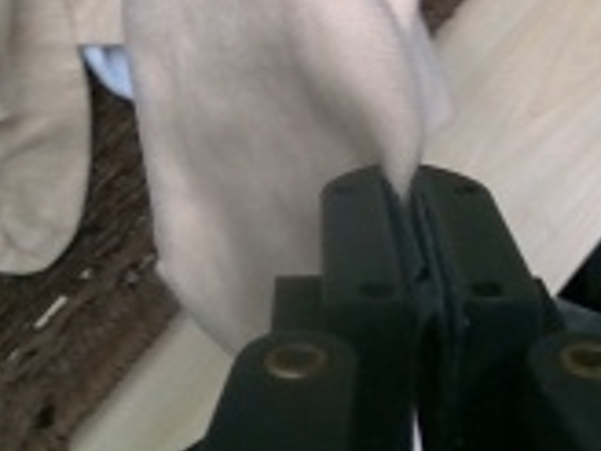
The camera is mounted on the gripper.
**Question:** please estimate depth for the pale sock at (280, 75)
(in centimeters) Tell me briefly.
**Answer:** The pale sock at (280, 75) appears at a camera distance of 13.2 centimeters.

**Question:** Report the point-to-point distance between point (49, 185) and the pale sock at (280, 75). (in centimeters) Tell me briefly.
**Answer:** The direct distance between point (49, 185) and the pale sock at (280, 75) works out to 20.2 centimeters.

**Question:** If I drew a straight line from point (34, 218) to point (119, 247), how long would it be? (in centimeters) Tell me briefly.
**Answer:** Measured point to point, point (34, 218) and point (119, 247) are 3.5 centimeters apart.

**Question:** Camera-to-point (478, 405) range? (in centimeters) Tell me briefly.
**Answer:** Looking through the camera, point (478, 405) is about 8.2 centimeters away.

